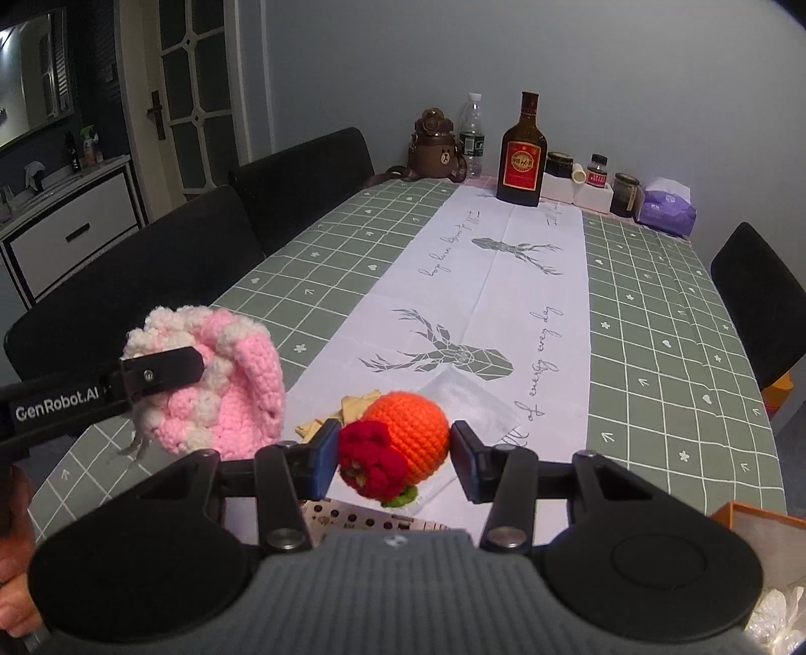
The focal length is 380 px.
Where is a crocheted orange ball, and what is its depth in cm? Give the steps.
Location: (415, 421)
Edge pixels: (387, 393), (437, 467)
Apparent size = sqrt((437 - 387)^2 + (467 - 393)^2) = 89 px
Real size ≈ 3.4 cm
Distance from the camera = focal length * real size / apparent size = 380 * 3.4 / 89 = 14.5 cm
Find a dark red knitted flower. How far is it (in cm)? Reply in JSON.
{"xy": [373, 467], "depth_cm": 12.5}
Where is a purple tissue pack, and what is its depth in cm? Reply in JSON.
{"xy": [664, 212], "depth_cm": 69.2}
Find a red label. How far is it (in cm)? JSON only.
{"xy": [522, 165], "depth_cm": 71.1}
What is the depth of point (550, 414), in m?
0.355
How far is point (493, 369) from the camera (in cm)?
40.3
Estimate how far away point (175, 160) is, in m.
1.446
